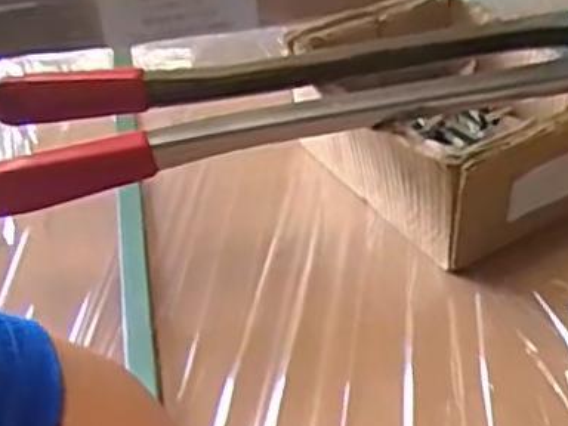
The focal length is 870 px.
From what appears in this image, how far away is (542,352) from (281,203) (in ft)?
0.721

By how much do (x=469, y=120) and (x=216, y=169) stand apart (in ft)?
0.629

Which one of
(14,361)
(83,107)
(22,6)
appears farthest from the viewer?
(22,6)

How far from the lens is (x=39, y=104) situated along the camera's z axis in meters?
0.568

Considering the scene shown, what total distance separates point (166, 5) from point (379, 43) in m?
0.874

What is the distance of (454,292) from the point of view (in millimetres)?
535

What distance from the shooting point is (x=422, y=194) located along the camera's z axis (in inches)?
21.71

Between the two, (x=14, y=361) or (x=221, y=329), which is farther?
(x=221, y=329)

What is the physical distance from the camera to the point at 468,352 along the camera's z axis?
49.1 cm

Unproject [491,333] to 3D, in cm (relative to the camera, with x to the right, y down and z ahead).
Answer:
(12.3, 7.2, 50.8)

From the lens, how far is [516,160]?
20.46 inches

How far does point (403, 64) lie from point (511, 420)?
0.247 m

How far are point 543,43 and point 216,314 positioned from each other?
295 millimetres

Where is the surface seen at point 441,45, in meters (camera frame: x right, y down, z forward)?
(0.105, -0.112, 0.571)

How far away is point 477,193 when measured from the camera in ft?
1.699

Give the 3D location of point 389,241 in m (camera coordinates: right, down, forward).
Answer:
(0.072, 0.020, 0.588)

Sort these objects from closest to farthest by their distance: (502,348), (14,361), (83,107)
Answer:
(14,361), (502,348), (83,107)

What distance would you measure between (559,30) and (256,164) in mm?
233

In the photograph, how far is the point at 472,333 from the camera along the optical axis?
505 mm

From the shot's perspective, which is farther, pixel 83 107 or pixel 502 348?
pixel 83 107

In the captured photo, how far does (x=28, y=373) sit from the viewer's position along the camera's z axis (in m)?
0.219

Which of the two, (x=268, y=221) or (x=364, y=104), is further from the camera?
(x=268, y=221)

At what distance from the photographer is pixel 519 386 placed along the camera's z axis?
1.554 ft
